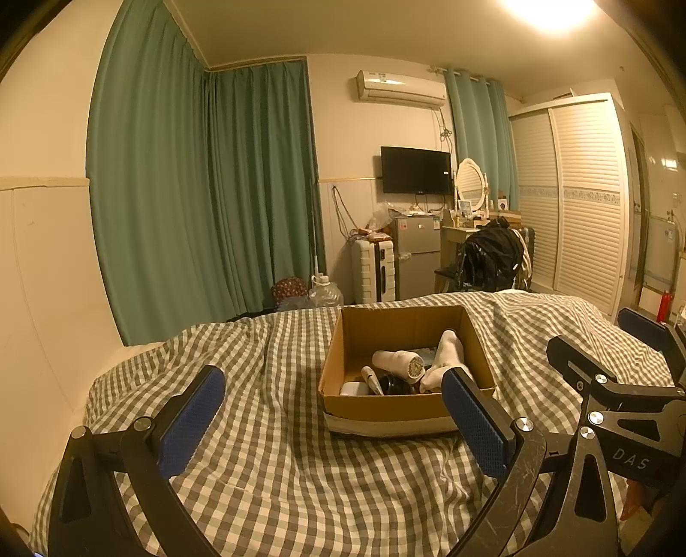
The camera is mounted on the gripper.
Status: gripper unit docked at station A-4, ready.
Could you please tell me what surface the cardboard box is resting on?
It is resting on a bed with a checked cover.
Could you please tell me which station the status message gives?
Station A-4.
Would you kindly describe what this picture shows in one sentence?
A bedroom is seen past black and blue gripper jaws, with an open box of items on a bed and green curtains, a wall-mounted television and a white wardrobe behind it.
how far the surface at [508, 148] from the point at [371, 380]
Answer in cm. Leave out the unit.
317.9
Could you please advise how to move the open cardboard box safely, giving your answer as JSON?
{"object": "open cardboard box", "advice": "Support it from below or grip opposite sides gently, and keep it upright so the contents do not fall out."}
